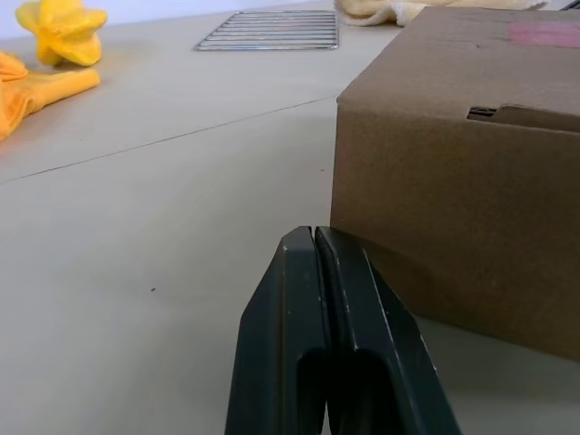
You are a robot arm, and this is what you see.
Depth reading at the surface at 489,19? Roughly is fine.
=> 17 cm
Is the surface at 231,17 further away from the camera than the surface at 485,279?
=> Yes
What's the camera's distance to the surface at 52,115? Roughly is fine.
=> 27 cm
